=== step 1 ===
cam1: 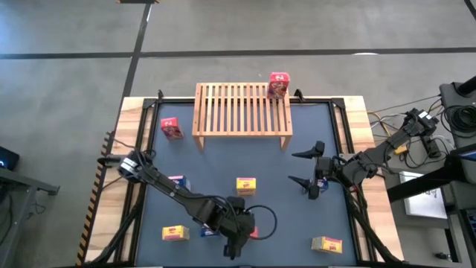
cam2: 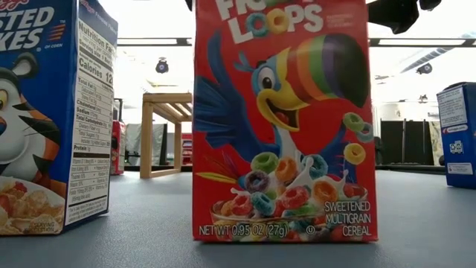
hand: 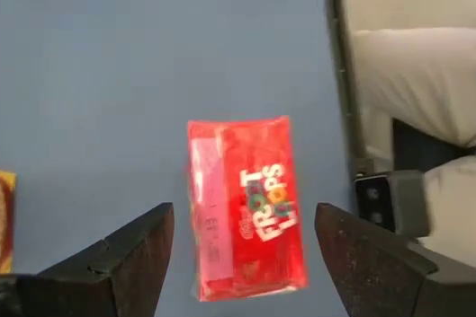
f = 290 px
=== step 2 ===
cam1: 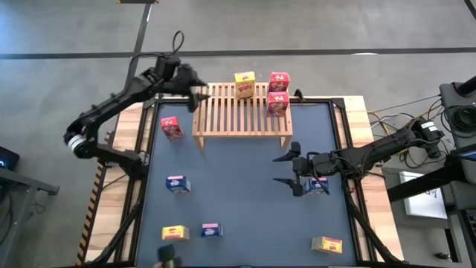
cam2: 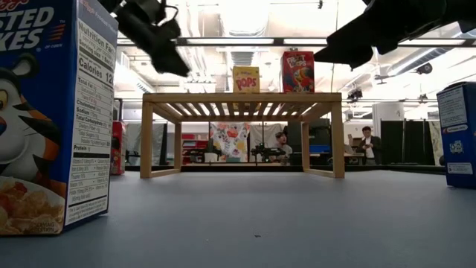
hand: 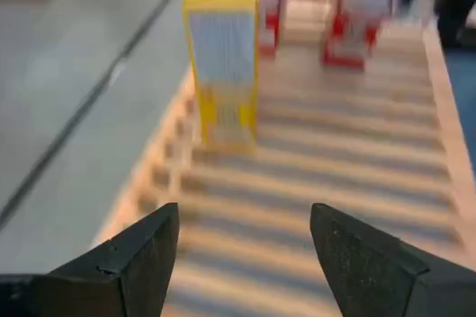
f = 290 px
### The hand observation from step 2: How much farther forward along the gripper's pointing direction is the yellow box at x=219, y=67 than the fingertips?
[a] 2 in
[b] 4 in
[b]

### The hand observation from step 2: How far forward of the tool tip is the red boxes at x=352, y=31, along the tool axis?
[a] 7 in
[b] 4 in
[a]

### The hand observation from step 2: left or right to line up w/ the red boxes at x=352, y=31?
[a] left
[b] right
[b]

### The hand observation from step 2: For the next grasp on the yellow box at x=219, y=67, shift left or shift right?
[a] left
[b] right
[a]

